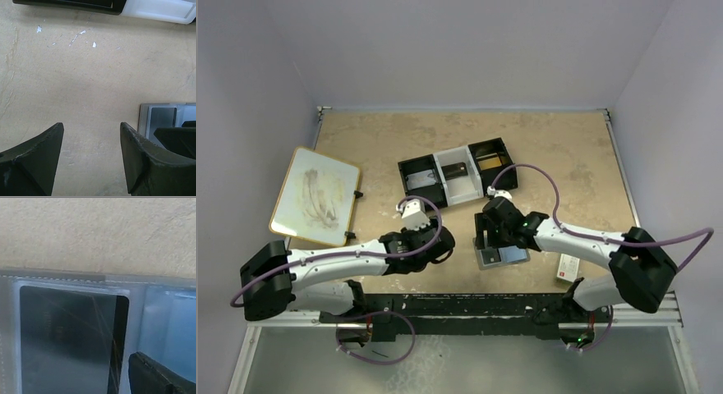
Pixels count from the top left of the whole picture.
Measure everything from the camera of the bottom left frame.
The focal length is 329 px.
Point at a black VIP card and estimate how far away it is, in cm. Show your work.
Position in the image: (68, 358)
Edges: (20, 356), (120, 368)
Span in pixels = √((120 - 20)² + (368 - 356)²) = 101 px
Real span ≈ 5.4 cm
Distance from the camera = focal length × real span / span in pixels = 329 × 5.4 / 101 = 17.6 cm
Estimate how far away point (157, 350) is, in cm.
15.7
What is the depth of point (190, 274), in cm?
15.1
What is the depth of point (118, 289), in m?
0.154
